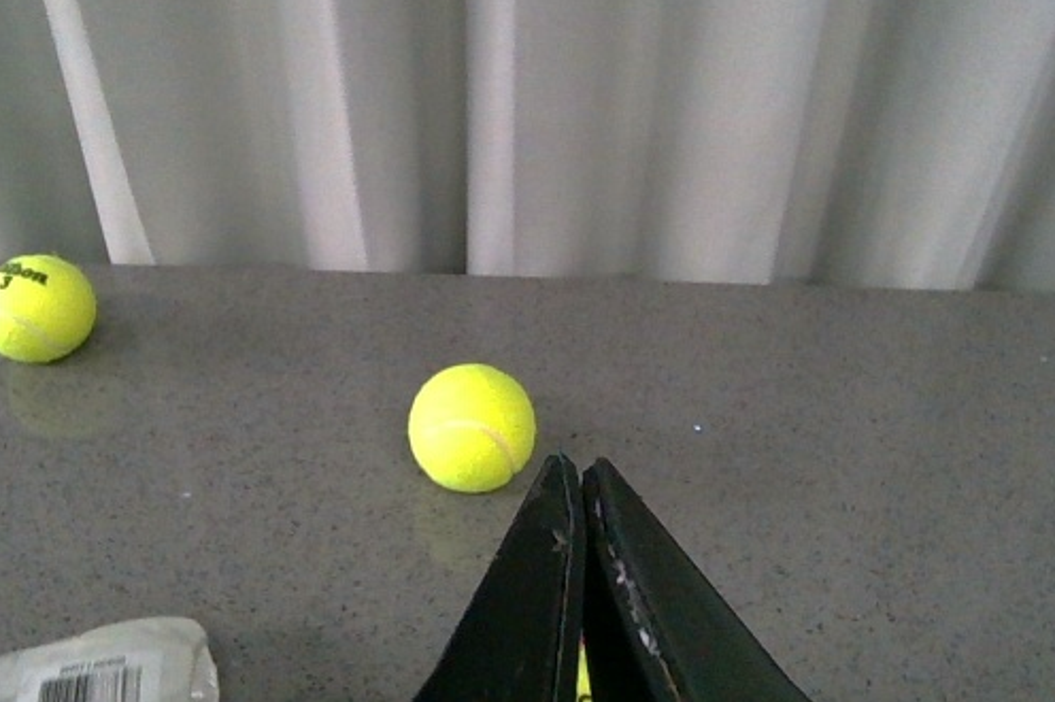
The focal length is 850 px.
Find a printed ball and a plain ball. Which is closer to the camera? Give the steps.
Printed ball: pixel (35, 309), depth ≈ 52.5 cm
Plain ball: pixel (471, 428), depth ≈ 42.9 cm
Comparison: 42.9 < 52.5
Answer: plain ball
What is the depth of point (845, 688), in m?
0.366
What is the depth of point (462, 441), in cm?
43.0
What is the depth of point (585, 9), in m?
0.556
